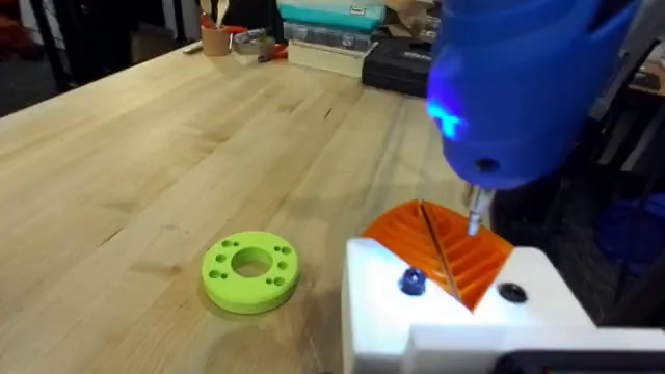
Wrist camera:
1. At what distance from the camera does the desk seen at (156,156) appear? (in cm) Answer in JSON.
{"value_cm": 50}
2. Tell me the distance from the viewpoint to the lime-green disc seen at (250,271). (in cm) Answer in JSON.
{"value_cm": 36}
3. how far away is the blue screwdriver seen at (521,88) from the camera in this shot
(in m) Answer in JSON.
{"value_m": 0.12}
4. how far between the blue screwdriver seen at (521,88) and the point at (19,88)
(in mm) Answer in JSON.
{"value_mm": 2953}
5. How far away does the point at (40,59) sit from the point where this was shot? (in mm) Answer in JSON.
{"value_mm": 2629}
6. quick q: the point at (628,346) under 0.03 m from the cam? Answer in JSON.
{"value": false}
